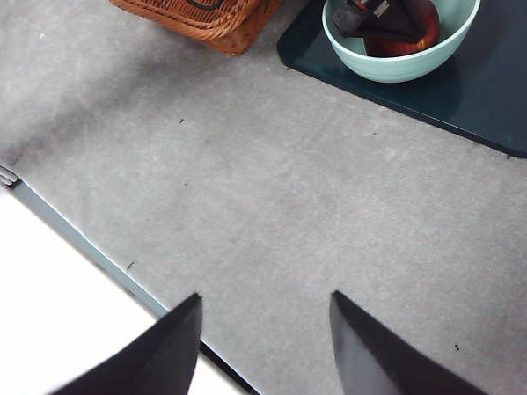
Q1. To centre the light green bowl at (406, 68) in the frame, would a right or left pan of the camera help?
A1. right

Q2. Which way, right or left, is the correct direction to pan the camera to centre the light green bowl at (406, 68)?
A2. right

